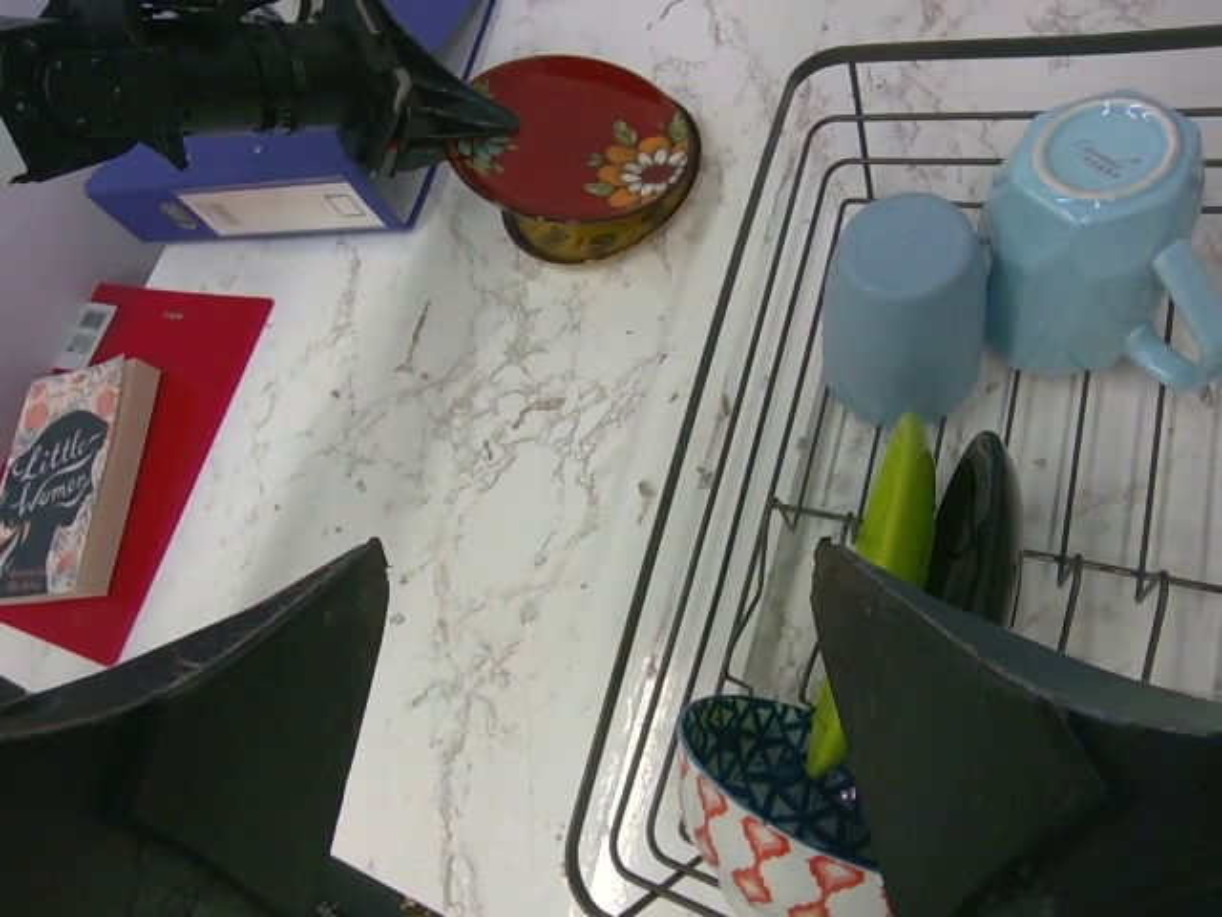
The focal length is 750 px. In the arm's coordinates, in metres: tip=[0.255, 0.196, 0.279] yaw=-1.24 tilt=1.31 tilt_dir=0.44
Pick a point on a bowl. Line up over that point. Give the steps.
Bowl: pixel (783, 835)
Where the gripper would land: (794, 701)
Offset right in the image ≈ 0.010 m
Offset up in the image ≈ -0.055 m
Image right, in the arm's axes = (cos(yaw), sin(yaw)) = (cos(-1.24), sin(-1.24)) = (0.325, -0.946)
Image up, in the arm's axes = (-sin(yaw), cos(yaw)) = (0.946, 0.325)
Move = offset right * image right + offset up * image up = 0.010 * (0.325, -0.946) + (-0.055) * (0.946, 0.325) = (-0.049, -0.027) m
Goal = tip + move = (0.255, 0.196) + (-0.049, -0.027) = (0.206, 0.169) m
Distance to move = sqrt((-0.049)^2 + (-0.027)^2) = 0.056 m
Lined up before the move (within 0.02 m)? 0.056 >= 0.02, so no
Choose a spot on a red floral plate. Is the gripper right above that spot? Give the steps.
Red floral plate: pixel (604, 151)
Where the gripper would land: (794, 701)
Offset right in the image ≈ -0.084 m
Offset up in the image ≈ 0.357 m
Image right, in the arm's axes = (cos(yaw), sin(yaw)) = (cos(-1.24), sin(-1.24)) = (0.325, -0.946)
Image up, in the arm's axes = (-sin(yaw), cos(yaw)) = (0.946, 0.325)
Move = offset right * image right + offset up * image up = -0.084 * (0.325, -0.946) + 0.357 * (0.946, 0.325) = (0.310, 0.195) m
Goal = tip + move = (0.255, 0.196) + (0.310, 0.195) = (0.565, 0.391) m
Distance to move = sqrt(0.310^2 + 0.195^2) = 0.366 m
Lined up (within 0.02 m)? 0.366 >= 0.02, so no
